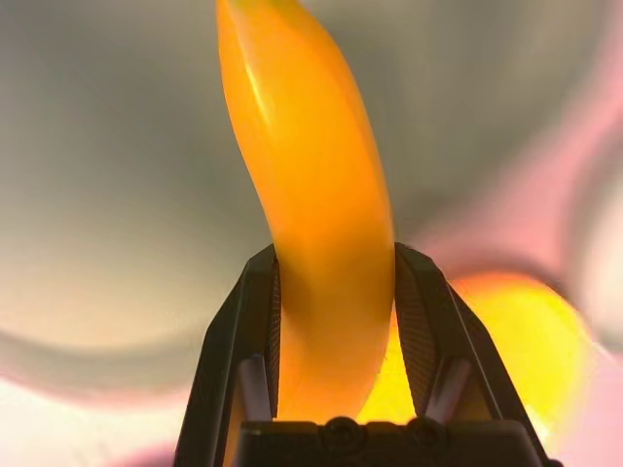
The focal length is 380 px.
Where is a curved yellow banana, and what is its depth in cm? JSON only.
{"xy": [297, 111], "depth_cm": 9.0}
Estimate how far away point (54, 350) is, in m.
0.159
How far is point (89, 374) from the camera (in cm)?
16.8
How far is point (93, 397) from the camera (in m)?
0.173
